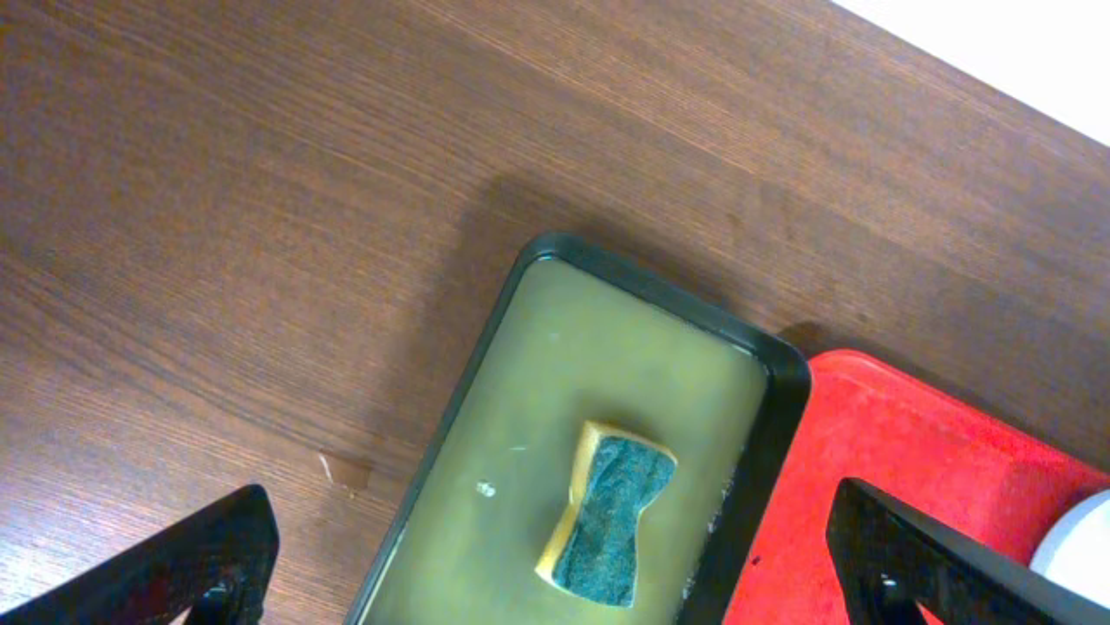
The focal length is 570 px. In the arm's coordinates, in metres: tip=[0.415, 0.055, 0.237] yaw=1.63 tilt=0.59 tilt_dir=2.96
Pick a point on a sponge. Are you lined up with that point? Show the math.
Sponge: pixel (621, 469)
Going straight down, the gripper lands at: (488, 415)
Gap right in the image ≈ 0.074 m
Gap up in the image ≈ -0.028 m
Image right, in the arm's axes = (cos(yaw), sin(yaw)) = (cos(1.63), sin(1.63)) = (-0.059, 0.998)
Image up, in the arm's axes = (-sin(yaw), cos(yaw)) = (-0.998, -0.059)
Move = gap right · image right + gap up · image up = 0.074 · (-0.059, 0.998) + (-0.028) · (-0.998, -0.059) = (0.024, 0.076) m
Goal = tip + move = (0.415, 0.055) + (0.024, 0.076) = (0.439, 0.131) m
Length of the move = √(0.024² + 0.076²) = 0.080 m
Lined up (within 0.02 m)? 0.080 ≥ 0.02, so no
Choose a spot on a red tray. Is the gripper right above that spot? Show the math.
Red tray: pixel (888, 433)
Going straight down, the gripper lands at: (488, 415)
Gap right in the image ≈ 0.269 m
Gap up in the image ≈ -0.013 m
Image right, in the arm's axes = (cos(yaw), sin(yaw)) = (cos(1.63), sin(1.63)) = (-0.059, 0.998)
Image up, in the arm's axes = (-sin(yaw), cos(yaw)) = (-0.998, -0.059)
Move = gap right · image right + gap up · image up = 0.269 · (-0.059, 0.998) + (-0.013) · (-0.998, -0.059) = (-0.003, 0.269) m
Goal = tip + move = (0.415, 0.055) + (-0.003, 0.269) = (0.412, 0.324) m
Length of the move = √((-0.003)² + 0.269²) = 0.269 m
Lined up (within 0.02 m)? 0.269 ≥ 0.02, so no
